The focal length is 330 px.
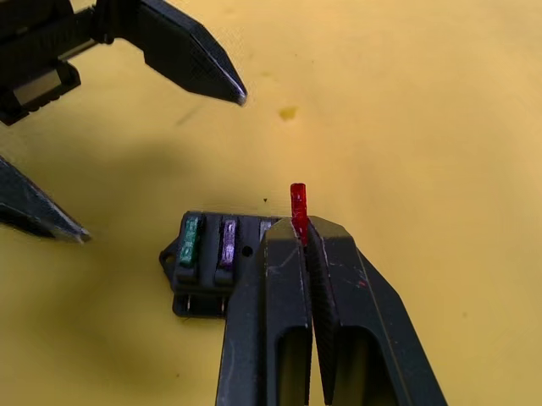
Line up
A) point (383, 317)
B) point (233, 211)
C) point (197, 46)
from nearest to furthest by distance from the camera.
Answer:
point (383, 317)
point (197, 46)
point (233, 211)

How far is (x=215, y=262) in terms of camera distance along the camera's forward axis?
5.54 inches

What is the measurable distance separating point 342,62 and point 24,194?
208 mm

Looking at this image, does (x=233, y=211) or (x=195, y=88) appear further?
(x=233, y=211)

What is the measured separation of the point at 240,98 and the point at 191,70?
0.086ft

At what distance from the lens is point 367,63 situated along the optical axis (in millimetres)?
234

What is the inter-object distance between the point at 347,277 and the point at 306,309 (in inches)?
0.49

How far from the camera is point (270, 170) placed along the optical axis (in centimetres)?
19.0

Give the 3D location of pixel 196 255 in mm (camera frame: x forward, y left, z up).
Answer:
(139, 32, -23)

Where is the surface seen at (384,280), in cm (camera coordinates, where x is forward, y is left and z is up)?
(6.9, -2.3, -1.7)

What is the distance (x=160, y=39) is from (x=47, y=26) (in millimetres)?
40

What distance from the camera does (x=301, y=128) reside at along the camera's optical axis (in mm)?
205

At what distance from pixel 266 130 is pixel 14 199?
138mm

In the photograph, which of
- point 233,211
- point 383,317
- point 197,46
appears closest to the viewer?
point 383,317

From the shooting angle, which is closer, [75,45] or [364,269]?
[364,269]

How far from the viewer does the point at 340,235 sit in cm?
8.1

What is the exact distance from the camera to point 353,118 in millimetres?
211

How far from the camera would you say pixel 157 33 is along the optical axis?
13.4cm

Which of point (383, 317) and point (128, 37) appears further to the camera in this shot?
point (128, 37)

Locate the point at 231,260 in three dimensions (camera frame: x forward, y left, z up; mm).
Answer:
(137, 17, -25)

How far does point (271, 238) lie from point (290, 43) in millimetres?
200

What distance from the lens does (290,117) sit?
0.208 metres

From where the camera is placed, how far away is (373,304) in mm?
64
